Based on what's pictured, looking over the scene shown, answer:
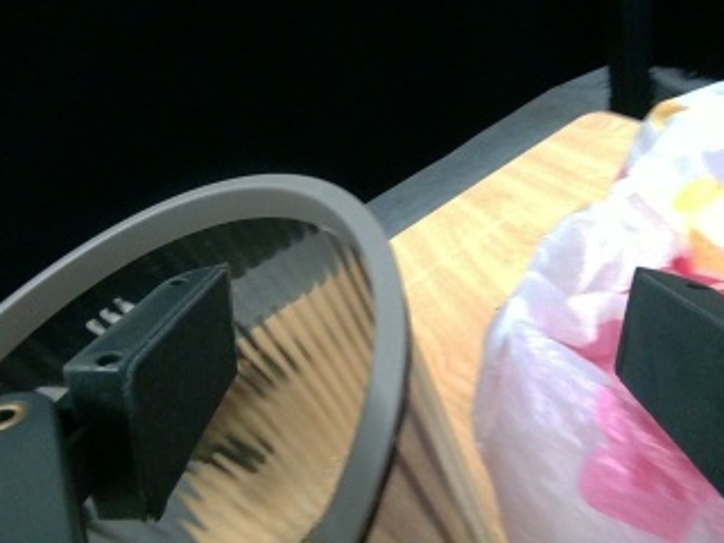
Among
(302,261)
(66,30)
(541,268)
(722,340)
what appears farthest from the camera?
(66,30)

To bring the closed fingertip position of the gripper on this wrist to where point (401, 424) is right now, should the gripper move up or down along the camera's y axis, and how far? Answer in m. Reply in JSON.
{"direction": "down", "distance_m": 0.025}

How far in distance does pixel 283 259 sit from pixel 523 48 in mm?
1453

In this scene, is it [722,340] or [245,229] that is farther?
[245,229]

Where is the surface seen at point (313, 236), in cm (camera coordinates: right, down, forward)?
(-1.9, -1.4, 19.2)

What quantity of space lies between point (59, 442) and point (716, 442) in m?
0.09

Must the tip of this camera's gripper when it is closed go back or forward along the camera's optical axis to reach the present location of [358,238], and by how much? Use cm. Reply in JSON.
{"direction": "forward", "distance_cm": 3.4}

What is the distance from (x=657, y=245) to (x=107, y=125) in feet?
3.52

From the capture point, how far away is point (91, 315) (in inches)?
8.90

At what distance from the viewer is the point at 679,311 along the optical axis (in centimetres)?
8.0

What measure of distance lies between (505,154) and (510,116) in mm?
214

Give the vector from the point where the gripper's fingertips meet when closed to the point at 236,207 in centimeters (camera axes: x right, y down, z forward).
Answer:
(-6.4, -3.3, 9.3)

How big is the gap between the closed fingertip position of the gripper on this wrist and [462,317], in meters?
0.35

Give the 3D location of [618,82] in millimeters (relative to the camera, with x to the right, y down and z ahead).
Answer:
(739, -544, 1383)

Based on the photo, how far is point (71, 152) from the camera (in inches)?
39.15

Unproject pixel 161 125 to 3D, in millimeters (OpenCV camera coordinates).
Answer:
(-424, -310, 1052)

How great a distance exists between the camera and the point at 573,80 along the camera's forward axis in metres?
1.58

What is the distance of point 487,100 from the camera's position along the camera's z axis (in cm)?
148.6

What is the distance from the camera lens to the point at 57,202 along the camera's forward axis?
1.04 metres

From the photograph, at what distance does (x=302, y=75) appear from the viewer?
114.8 centimetres

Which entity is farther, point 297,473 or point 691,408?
point 297,473

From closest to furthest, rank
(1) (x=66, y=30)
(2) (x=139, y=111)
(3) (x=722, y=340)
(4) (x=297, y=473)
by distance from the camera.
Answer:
(3) (x=722, y=340)
(4) (x=297, y=473)
(1) (x=66, y=30)
(2) (x=139, y=111)

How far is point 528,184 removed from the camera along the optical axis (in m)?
0.55

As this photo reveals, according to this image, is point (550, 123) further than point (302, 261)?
Yes

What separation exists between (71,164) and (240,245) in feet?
3.21

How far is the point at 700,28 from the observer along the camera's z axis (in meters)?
1.24

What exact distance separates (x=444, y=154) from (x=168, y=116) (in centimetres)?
80.9
